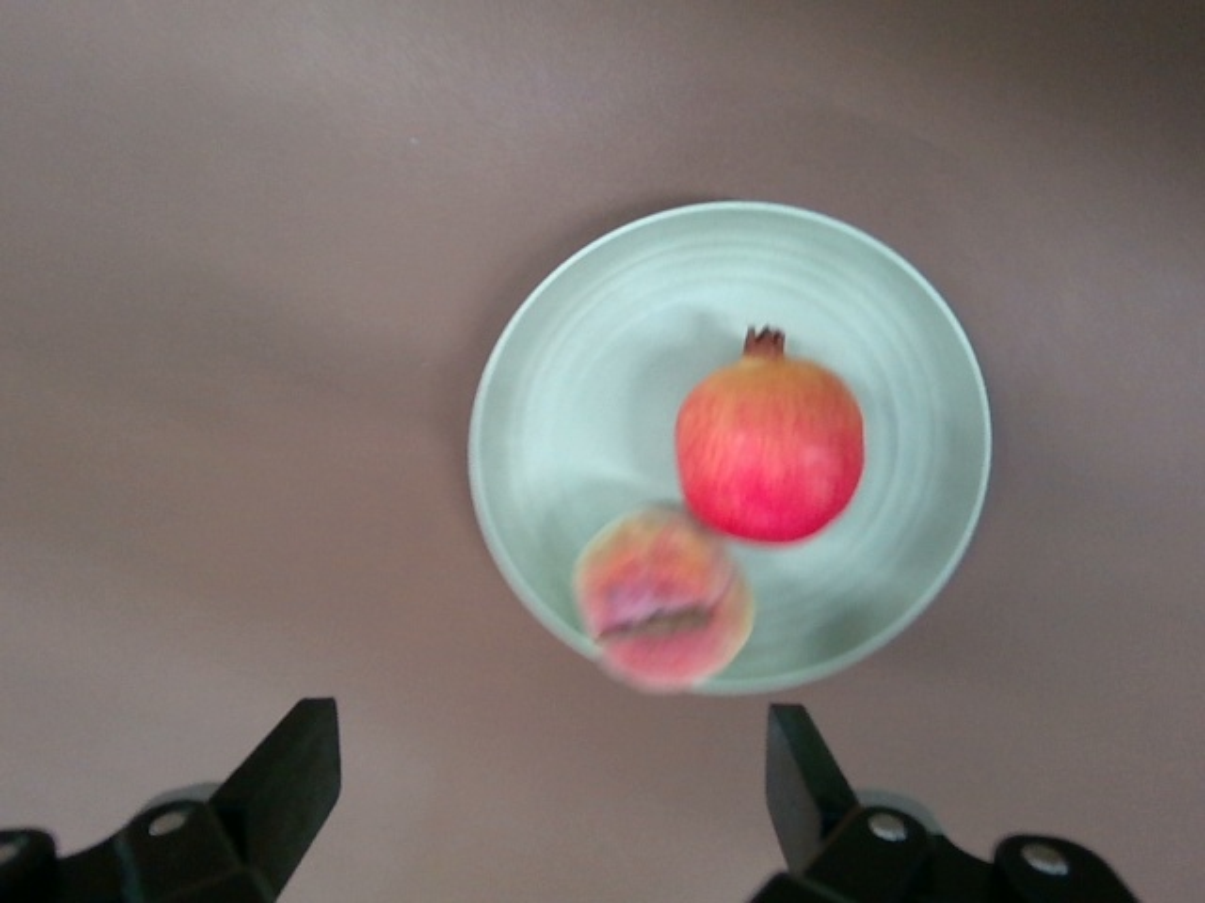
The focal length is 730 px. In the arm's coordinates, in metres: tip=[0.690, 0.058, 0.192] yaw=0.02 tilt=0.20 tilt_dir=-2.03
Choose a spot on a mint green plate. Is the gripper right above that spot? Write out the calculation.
Mint green plate: at (588, 377)
Going straight down, the gripper lands at: (616, 466)
Gap right in the picture ~ -0.012 m
Gap up in the picture ~ 0.043 m
Picture right, in the arm's axes = (cos(yaw), sin(yaw)) = (cos(0.02), sin(0.02)) = (1.000, 0.020)
Picture up, in the arm's axes = (-sin(yaw), cos(yaw)) = (-0.020, 1.000)
Move = gap right * picture right + gap up * picture up = -0.012 * (1.000, 0.020) + 0.043 * (-0.020, 1.000) = (-0.013, 0.043) m
Goal = tip + move = (0.690, 0.058) + (-0.013, 0.043) = (0.677, 0.101) m
Distance to move = sqrt((-0.013)**2 + 0.043**2) = 0.045 m
Lined up (within 0.02 m)? 0.045 >= 0.02, so no
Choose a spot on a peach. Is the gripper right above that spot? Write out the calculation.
Peach: at (663, 593)
Going straight down, the gripper lands at: (616, 466)
Gap right in the picture ~ 0.022 m
Gap up in the picture ~ -0.038 m
Picture right, in the arm's axes = (cos(yaw), sin(yaw)) = (cos(0.02), sin(0.02)) = (1.000, 0.020)
Picture up, in the arm's axes = (-sin(yaw), cos(yaw)) = (-0.020, 1.000)
Move = gap right * picture right + gap up * picture up = 0.022 * (1.000, 0.020) + (-0.038) * (-0.020, 1.000) = (0.023, -0.038) m
Goal = tip + move = (0.690, 0.058) + (0.023, -0.038) = (0.713, 0.020) m
Distance to move = sqrt(0.023**2 + (-0.038)**2) = 0.044 m
Lined up (within 0.02 m)? 0.044 >= 0.02, so no
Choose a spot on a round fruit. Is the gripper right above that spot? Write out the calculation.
Round fruit: at (767, 433)
Going straight down, the gripper lands at: (616, 466)
Gap right in the picture ~ 0.061 m
Gap up in the picture ~ 0.034 m
Picture right, in the arm's axes = (cos(yaw), sin(yaw)) = (cos(0.02), sin(0.02)) = (1.000, 0.020)
Picture up, in the arm's axes = (-sin(yaw), cos(yaw)) = (-0.020, 1.000)
Move = gap right * picture right + gap up * picture up = 0.061 * (1.000, 0.020) + 0.034 * (-0.020, 1.000) = (0.060, 0.035) m
Goal = tip + move = (0.690, 0.058) + (0.060, 0.035) = (0.750, 0.093) m
Distance to move = sqrt(0.060**2 + 0.035**2) = 0.069 m
Lined up (within 0.02 m)? 0.069 >= 0.02, so no
